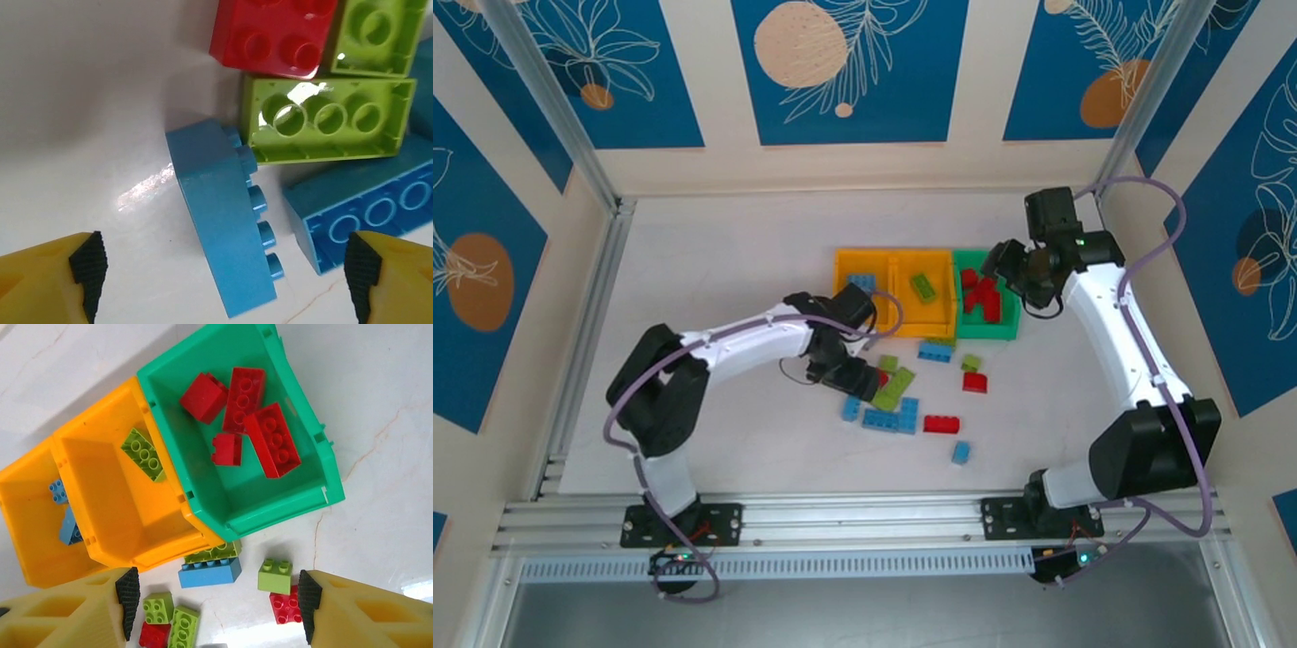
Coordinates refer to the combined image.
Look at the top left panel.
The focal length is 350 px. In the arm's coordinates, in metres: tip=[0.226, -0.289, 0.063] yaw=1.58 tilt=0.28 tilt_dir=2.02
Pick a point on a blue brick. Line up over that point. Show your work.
Blue brick: pixel (222, 230)
Going straight down, the gripper lands at: (211, 219)
Offset right in the picture ≈ 0.003 m
Offset up in the picture ≈ -0.004 m
Picture right, in the arm's axes = (cos(yaw), sin(yaw)) = (cos(1.58), sin(1.58)) = (-0.009, 1.000)
Picture up, in the arm's axes = (-sin(yaw), cos(yaw)) = (-1.000, -0.009)
Move = offset right × picture right + offset up × picture up = 0.003 × (-0.009, 1.000) + (-0.004) × (-1.000, -0.009) = (0.004, 0.003) m
New position = tip + move = (0.226, -0.289) + (0.004, 0.003) = (0.230, -0.286) m
Distance to move = √(0.004² + 0.003²) = 0.005 m
Lined up before moving (within 0.02 m)? 0.005 < 0.02, so yes
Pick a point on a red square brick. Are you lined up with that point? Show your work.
Red square brick: pixel (277, 16)
Going straight down, the gripper lands at: (211, 219)
Offset right in the picture ≈ 0.024 m
Offset up in the picture ≈ 0.059 m
Picture right, in the arm's axes = (cos(yaw), sin(yaw)) = (cos(1.58), sin(1.58)) = (-0.009, 1.000)
Picture up, in the arm's axes = (-sin(yaw), cos(yaw)) = (-1.000, -0.009)
Move = offset right × picture right + offset up × picture up = 0.024 × (-0.009, 1.000) + 0.059 × (-1.000, -0.009) = (-0.059, 0.023) m
New position = tip + move = (0.226, -0.289) + (-0.059, 0.023) = (0.167, -0.266) m
Distance to move = √((-0.059)² + 0.023²) = 0.063 m
Lined up (within 0.02 m)? 0.063 ≥ 0.02, so no
